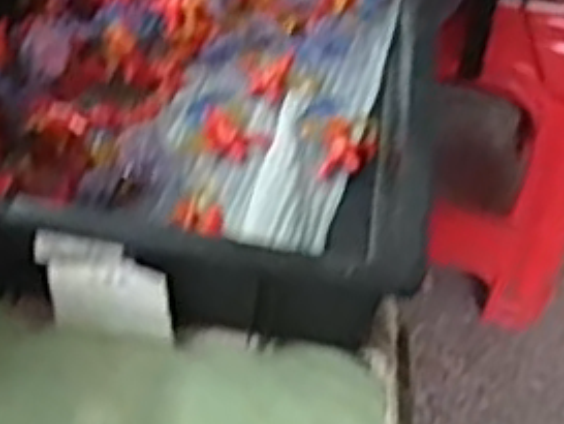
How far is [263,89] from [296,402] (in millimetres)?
261

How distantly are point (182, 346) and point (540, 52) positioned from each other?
92.9 centimetres

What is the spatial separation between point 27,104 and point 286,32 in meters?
0.226

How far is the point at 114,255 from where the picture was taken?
25.38 inches

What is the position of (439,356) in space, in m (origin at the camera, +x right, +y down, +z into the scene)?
(0.228, 0.211, 1.720)

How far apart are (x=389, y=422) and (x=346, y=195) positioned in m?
0.182

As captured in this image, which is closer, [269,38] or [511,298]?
[269,38]

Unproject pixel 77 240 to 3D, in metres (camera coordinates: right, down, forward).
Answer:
(-0.114, 0.016, 0.643)

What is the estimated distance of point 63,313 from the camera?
2.238 feet

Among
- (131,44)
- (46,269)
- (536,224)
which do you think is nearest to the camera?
(46,269)

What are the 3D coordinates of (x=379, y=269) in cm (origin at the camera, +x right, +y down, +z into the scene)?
(5.2, 3.1, 63.0)

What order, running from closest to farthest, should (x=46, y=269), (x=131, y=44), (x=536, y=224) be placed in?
(x=46, y=269), (x=131, y=44), (x=536, y=224)

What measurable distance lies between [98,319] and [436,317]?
117.3 centimetres

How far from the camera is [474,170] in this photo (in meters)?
2.185

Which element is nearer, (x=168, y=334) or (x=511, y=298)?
(x=168, y=334)

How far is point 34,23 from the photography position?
0.755 meters

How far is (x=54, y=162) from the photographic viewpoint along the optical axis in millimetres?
707

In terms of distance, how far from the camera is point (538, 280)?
1719 millimetres

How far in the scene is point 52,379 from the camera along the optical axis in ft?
2.158

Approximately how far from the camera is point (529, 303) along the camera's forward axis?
5.738ft

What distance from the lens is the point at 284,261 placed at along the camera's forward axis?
62.9 cm

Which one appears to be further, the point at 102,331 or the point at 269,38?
the point at 269,38

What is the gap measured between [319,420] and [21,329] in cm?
18.3
